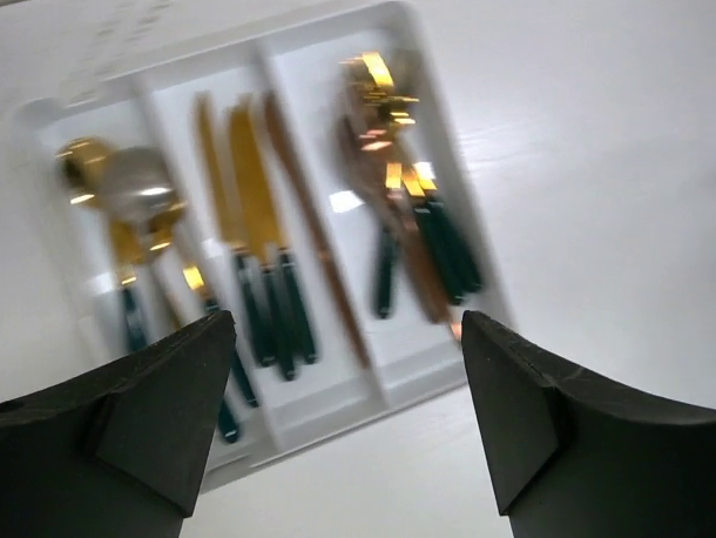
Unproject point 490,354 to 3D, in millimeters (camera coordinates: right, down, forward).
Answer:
(34, 22, 116)

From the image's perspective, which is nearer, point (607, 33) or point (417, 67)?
point (417, 67)

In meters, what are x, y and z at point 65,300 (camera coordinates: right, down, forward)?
(-0.203, 0.022, 0.317)

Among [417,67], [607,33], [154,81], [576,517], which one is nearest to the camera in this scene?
[576,517]

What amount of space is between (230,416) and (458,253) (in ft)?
0.657

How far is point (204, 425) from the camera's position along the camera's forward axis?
0.407 feet

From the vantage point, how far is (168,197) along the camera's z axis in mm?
297

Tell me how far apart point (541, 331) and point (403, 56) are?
0.789ft

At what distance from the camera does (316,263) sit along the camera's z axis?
0.334 metres

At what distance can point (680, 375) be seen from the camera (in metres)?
0.394

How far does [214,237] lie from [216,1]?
16.6 cm

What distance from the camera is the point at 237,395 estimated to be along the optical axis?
1.080ft

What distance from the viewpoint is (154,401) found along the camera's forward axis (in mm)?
95

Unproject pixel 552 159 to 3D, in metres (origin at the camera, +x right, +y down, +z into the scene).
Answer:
(0.156, -0.088, 0.366)

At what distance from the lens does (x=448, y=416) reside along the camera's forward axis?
365 millimetres

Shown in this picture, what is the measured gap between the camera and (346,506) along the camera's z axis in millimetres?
356

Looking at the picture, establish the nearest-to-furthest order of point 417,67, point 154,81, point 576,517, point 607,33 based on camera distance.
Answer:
point 576,517, point 154,81, point 417,67, point 607,33

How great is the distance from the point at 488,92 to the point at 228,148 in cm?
20.2

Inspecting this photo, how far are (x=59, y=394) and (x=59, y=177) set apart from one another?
0.273 m

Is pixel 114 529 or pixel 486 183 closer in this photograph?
pixel 114 529

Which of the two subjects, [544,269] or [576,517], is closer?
[576,517]

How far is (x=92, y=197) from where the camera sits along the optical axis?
30.2cm

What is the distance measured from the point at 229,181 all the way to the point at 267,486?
0.228m
